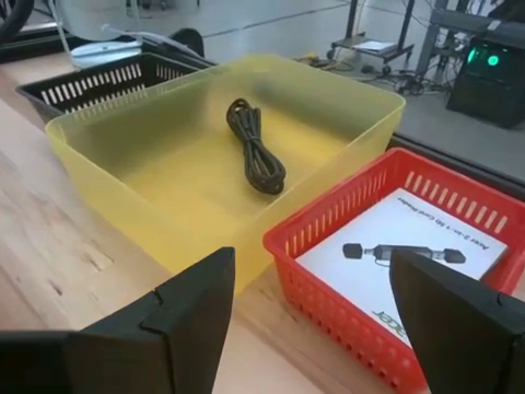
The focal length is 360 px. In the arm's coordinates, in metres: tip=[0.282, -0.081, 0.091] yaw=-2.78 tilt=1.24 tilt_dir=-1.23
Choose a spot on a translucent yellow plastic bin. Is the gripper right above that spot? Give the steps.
Translucent yellow plastic bin: pixel (149, 148)
Spot straight below the gripper: below the image
Offset right in the image ≈ -0.130 m
Offset up in the image ≈ 0.220 m
Image right, in the arm's axes = (cos(yaw), sin(yaw)) = (cos(-2.78), sin(-2.78)) = (-0.935, -0.354)
Image up, in the arm's axes = (-sin(yaw), cos(yaw)) = (0.354, -0.935)
Move = offset right × image right + offset up × image up = -0.130 × (-0.935, -0.354) + 0.220 × (0.354, -0.935) = (0.199, -0.160) m
New position = tip + move = (0.282, -0.081) + (0.199, -0.160) = (0.481, -0.241) m
Length of the move = √(0.199² + (-0.160)²) = 0.255 m
Lined up (within 0.02 m)? 0.255 ≥ 0.02, so no
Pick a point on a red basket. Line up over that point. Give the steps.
Red basket: pixel (513, 222)
Spot straight below the gripper: below the image
Offset right in the image ≈ 0.152 m
Offset up in the image ≈ 0.103 m
Image right, in the arm's axes = (cos(yaw), sin(yaw)) = (cos(-2.78), sin(-2.78)) = (-0.935, -0.354)
Image up, in the arm's axes = (-sin(yaw), cos(yaw)) = (0.354, -0.935)
Move = offset right × image right + offset up × image up = 0.152 × (-0.935, -0.354) + 0.103 × (0.354, -0.935) = (-0.106, -0.150) m
New position = tip + move = (0.282, -0.081) + (-0.106, -0.150) = (0.176, -0.231) m
Length of the move = √((-0.106)² + (-0.150)²) = 0.184 m
Lined up before the move (within 0.02 m)? 0.184 ≥ 0.02, so no
